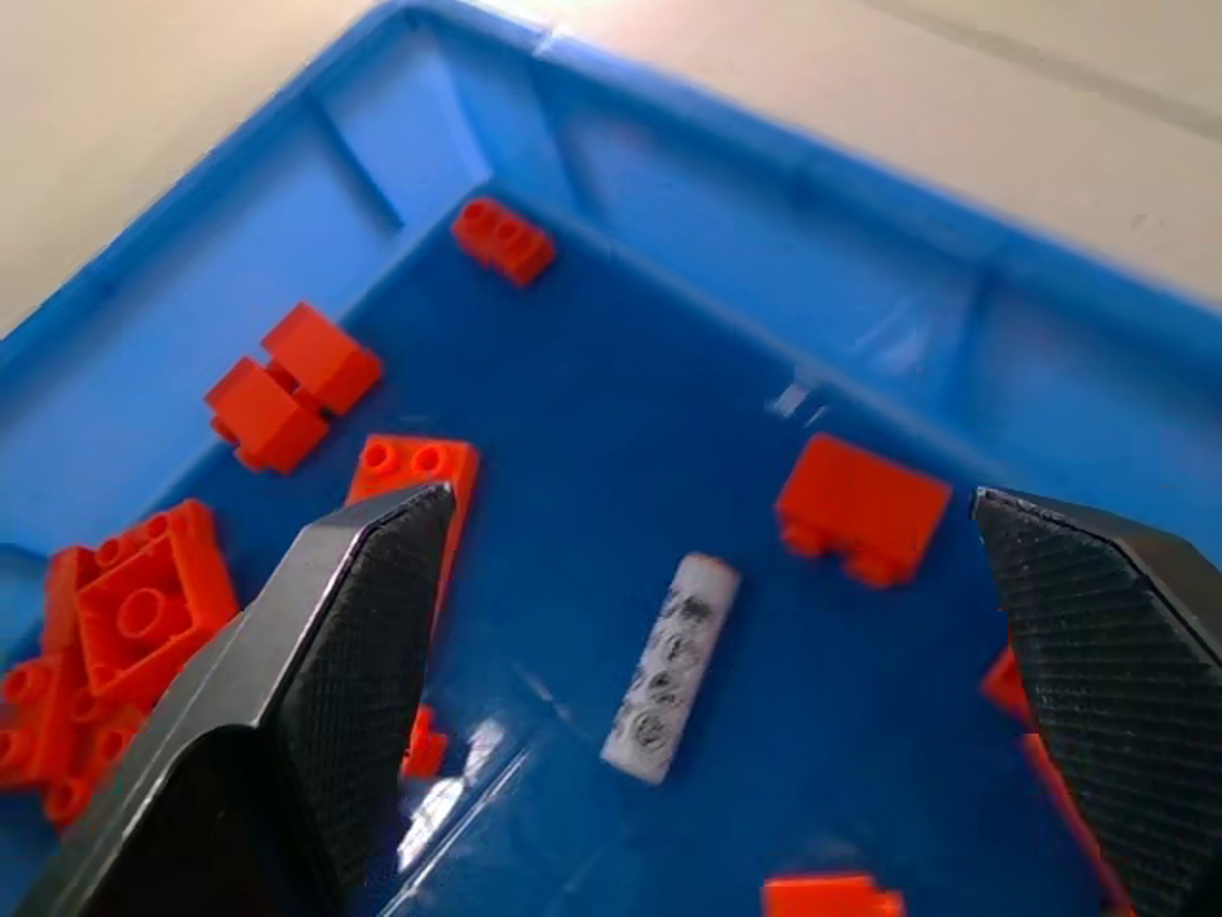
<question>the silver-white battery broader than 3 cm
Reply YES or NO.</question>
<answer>NO</answer>
